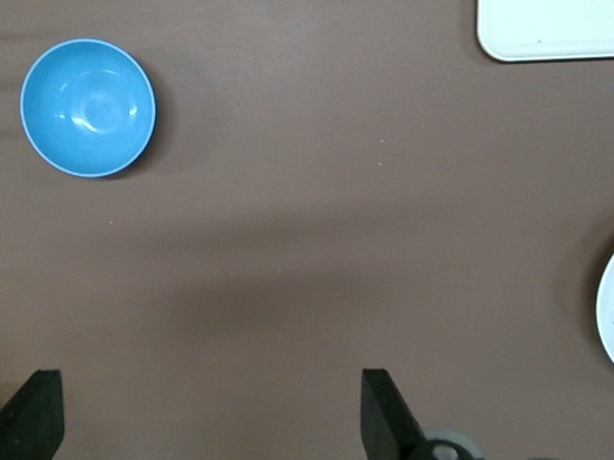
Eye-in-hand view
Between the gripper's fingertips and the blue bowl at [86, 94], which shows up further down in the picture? the gripper's fingertips
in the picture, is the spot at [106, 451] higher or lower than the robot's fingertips lower
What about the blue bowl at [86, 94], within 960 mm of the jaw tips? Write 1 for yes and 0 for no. 1
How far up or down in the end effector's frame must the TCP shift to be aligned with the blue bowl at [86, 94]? 128 mm up
